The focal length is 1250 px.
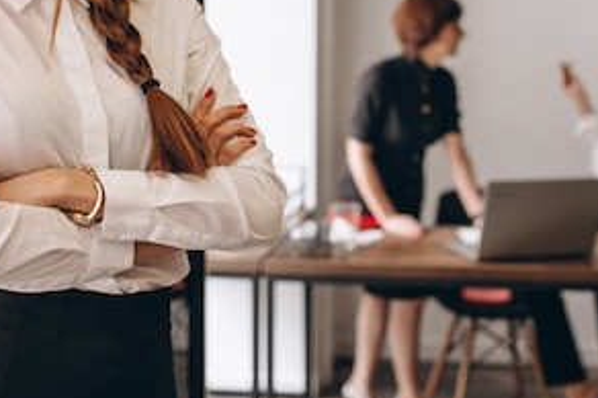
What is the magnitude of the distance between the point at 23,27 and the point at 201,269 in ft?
3.99

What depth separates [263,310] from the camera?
4939 millimetres

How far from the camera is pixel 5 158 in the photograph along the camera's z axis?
1455 mm

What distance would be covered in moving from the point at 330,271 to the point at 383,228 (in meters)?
0.52

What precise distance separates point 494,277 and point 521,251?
0.41 feet

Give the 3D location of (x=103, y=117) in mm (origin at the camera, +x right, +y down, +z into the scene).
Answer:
(-236, -98, 1507)

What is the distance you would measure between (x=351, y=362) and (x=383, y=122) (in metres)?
1.61

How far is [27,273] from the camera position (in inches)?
55.7

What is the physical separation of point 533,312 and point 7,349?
3.05m

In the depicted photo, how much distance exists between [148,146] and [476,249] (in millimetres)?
2154

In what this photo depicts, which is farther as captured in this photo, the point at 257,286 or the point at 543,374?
the point at 543,374

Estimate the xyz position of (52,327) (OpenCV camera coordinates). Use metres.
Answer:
(-0.29, 0.15, 1.50)

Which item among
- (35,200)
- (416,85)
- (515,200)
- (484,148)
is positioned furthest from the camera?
(484,148)

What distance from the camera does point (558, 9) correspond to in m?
5.27

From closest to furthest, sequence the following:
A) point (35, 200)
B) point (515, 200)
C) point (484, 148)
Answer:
1. point (35, 200)
2. point (515, 200)
3. point (484, 148)

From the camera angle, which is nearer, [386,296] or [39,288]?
[39,288]

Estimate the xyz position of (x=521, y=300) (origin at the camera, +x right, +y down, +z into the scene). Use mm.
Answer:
(779, 354, 4382)

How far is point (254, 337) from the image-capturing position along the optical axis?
373cm

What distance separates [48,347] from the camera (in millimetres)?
1494

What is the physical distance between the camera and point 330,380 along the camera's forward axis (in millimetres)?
5248

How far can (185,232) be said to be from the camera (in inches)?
60.5

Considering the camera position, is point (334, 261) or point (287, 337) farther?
point (287, 337)

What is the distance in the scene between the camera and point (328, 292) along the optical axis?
17.6 ft
